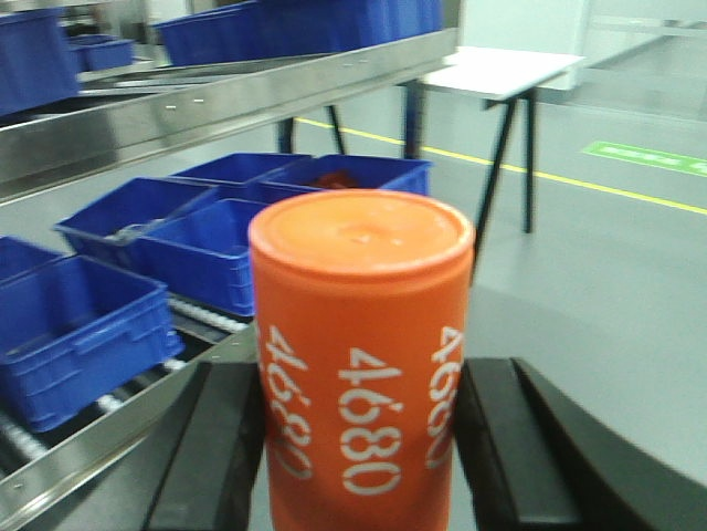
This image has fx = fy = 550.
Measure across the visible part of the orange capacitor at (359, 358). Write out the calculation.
Real size ≈ 3.9 cm
Endpoints: (259, 358), (463, 358)
Apparent size = 463 − 259 = 204 px
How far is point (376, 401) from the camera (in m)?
0.10
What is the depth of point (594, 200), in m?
2.78
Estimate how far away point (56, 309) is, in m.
1.36
